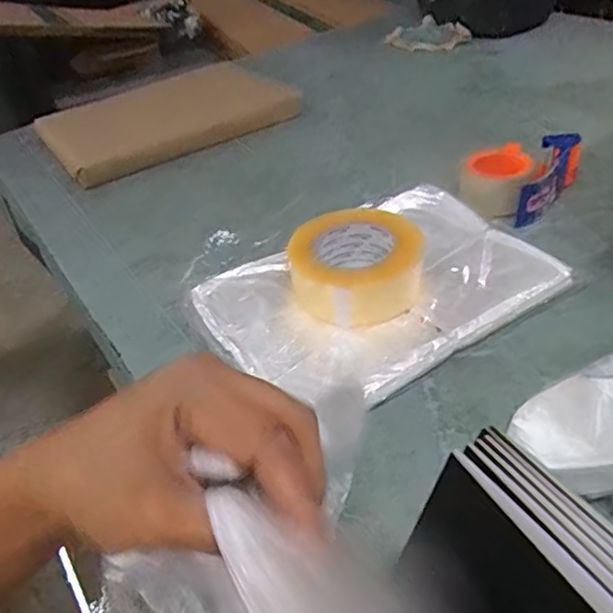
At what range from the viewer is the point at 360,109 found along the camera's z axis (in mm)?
1002

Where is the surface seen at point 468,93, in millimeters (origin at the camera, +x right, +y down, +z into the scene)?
(294, -386, 1007)

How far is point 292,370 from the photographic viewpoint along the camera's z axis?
0.493 m

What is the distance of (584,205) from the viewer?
706 mm

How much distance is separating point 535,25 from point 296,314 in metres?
1.143

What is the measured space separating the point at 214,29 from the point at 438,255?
167.2 cm

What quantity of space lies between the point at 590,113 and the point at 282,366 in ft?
2.605

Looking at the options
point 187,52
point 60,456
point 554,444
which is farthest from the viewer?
point 187,52

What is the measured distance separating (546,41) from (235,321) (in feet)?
3.434

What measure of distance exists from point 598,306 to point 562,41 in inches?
34.78

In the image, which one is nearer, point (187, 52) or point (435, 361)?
point (435, 361)

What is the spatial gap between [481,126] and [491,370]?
595 mm

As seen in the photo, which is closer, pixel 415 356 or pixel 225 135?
pixel 415 356

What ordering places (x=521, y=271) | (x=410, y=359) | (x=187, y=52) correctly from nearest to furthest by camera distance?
1. (x=410, y=359)
2. (x=521, y=271)
3. (x=187, y=52)

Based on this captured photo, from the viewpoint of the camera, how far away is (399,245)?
0.547 meters

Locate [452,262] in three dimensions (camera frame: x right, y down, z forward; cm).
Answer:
(15.6, -4.7, 59.4)

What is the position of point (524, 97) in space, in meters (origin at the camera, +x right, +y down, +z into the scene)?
(0.394, -0.379, 1.006)

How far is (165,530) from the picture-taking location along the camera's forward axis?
18.0cm

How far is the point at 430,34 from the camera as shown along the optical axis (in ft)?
4.714

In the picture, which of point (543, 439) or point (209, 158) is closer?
point (543, 439)

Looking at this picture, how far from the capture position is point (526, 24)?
4.268ft

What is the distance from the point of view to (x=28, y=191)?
97.5 centimetres

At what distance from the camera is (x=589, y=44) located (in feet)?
3.753
